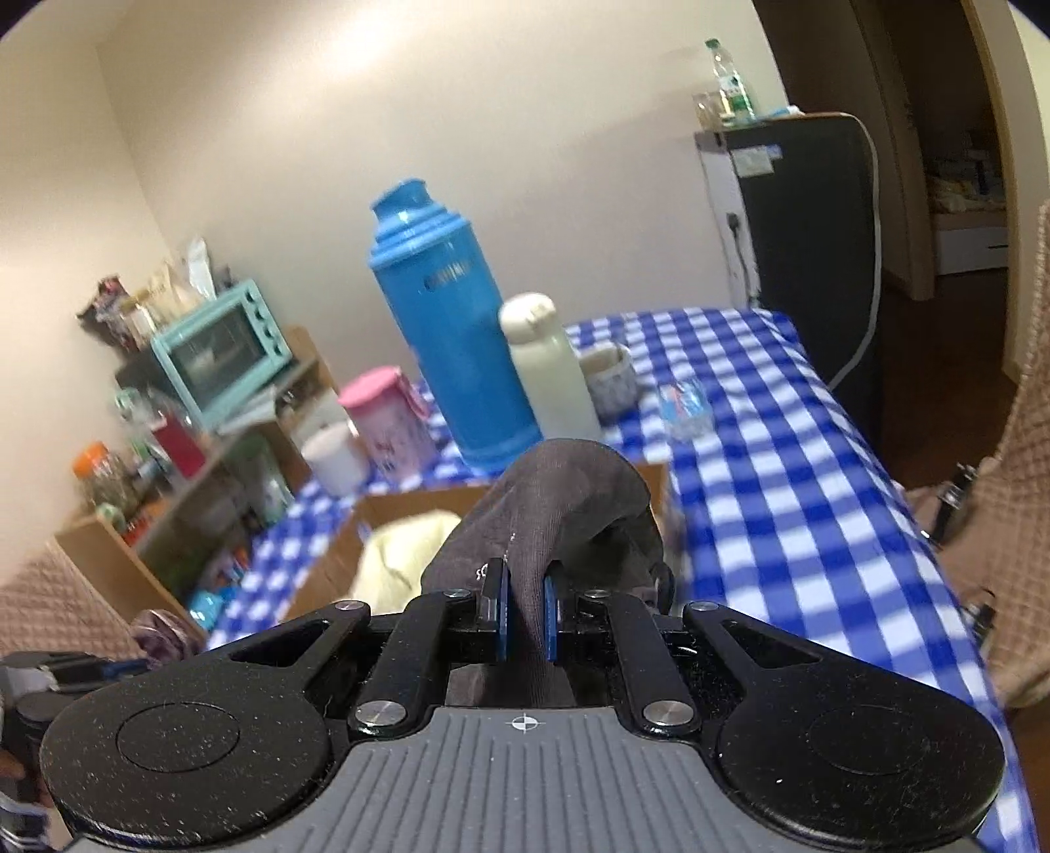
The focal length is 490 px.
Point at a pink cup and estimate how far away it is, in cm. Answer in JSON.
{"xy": [388, 413], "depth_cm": 61.5}
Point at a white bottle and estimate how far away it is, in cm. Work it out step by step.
Position in the image: (541, 350)
Edges: (521, 382), (577, 360)
Apparent span = sqrt((577 - 521)^2 + (382 - 360)^2) = 60 px
Actual span: about 6.4 cm
Depth = focal length * actual span / apparent span = 490 * 6.4 / 60 = 52.3 cm
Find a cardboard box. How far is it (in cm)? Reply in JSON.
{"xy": [329, 579], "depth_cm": 46.3}
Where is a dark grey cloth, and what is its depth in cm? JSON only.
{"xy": [570, 502], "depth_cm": 14.9}
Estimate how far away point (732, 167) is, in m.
0.725
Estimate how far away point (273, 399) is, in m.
1.173
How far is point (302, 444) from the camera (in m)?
1.298
